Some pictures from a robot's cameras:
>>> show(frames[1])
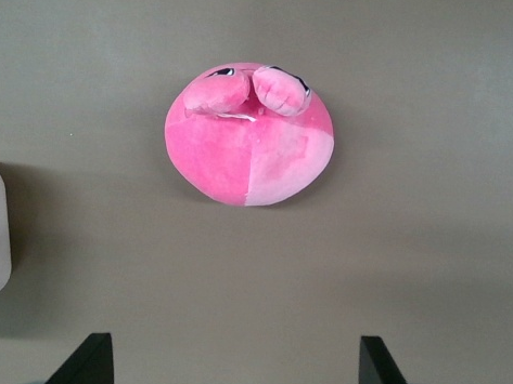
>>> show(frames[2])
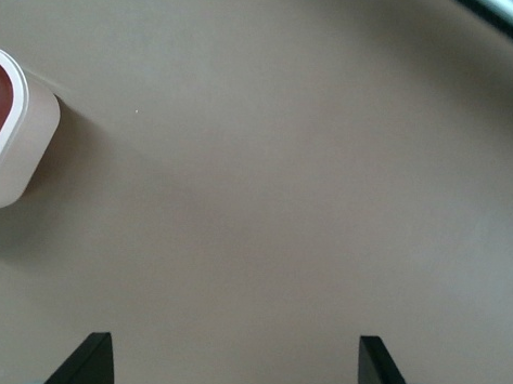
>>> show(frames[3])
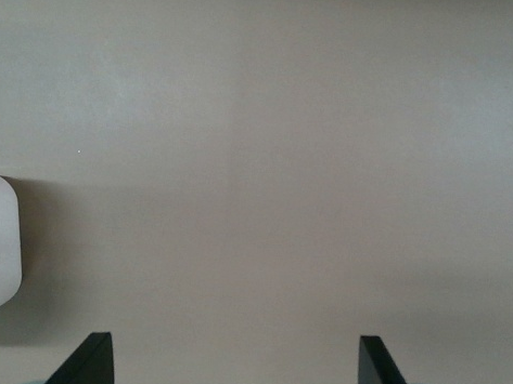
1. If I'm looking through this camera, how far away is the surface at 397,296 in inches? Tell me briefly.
Roughly 24.0 inches.
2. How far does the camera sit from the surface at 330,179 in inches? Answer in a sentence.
It's roughly 23.7 inches from the lens.
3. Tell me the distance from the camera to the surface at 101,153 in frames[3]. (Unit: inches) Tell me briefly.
Looks like 24.3 inches.
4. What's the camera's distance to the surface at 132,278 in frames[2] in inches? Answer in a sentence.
That's 24.8 inches.
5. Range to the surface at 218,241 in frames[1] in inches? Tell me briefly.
Approximately 22.4 inches.
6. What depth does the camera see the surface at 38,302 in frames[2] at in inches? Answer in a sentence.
It's roughly 25.1 inches from the lens.
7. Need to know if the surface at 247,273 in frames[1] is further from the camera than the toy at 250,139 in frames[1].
yes
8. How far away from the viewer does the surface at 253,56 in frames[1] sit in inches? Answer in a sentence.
That's 20.7 inches.
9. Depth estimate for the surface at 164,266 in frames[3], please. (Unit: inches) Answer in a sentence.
I'd estimate 24.6 inches.
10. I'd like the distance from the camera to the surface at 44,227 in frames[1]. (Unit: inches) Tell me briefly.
Approximately 23.0 inches.
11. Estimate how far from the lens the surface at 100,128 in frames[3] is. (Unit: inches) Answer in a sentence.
I'd estimate 24.2 inches.
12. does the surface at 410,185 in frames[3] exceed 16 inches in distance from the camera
yes
